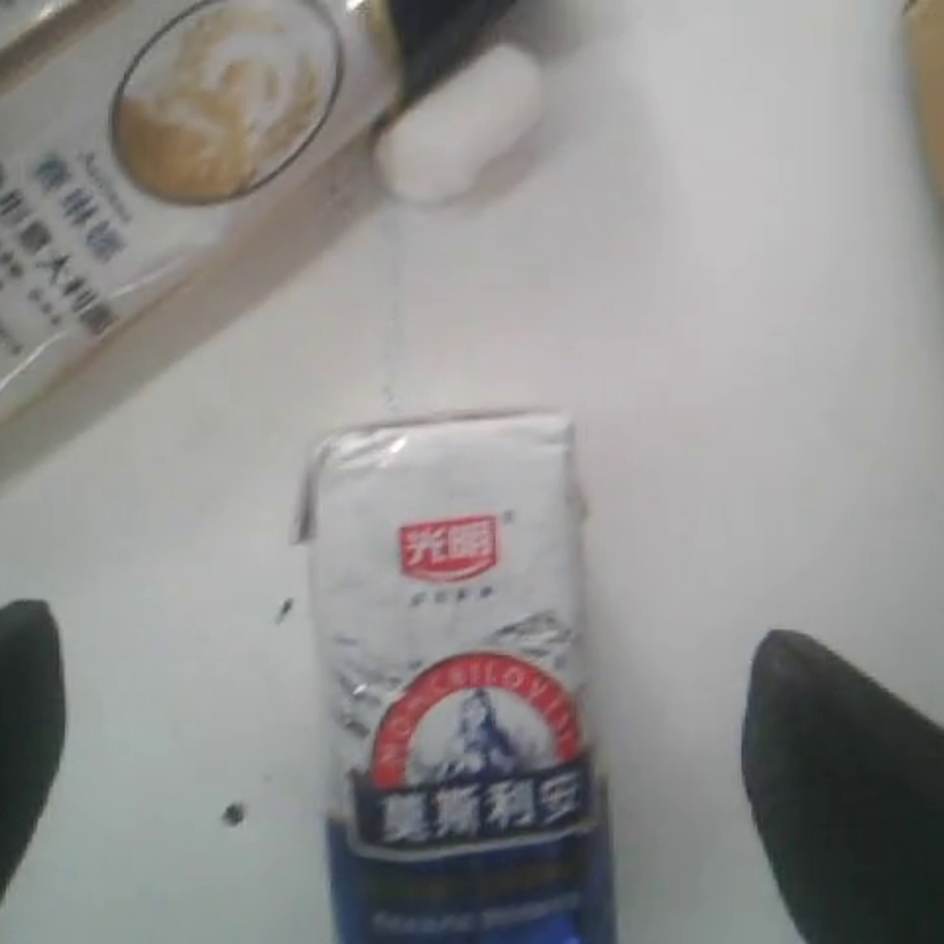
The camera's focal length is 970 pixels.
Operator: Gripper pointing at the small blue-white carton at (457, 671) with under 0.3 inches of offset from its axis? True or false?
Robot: false
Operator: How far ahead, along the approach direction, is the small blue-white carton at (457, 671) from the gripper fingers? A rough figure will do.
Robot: 1 inch
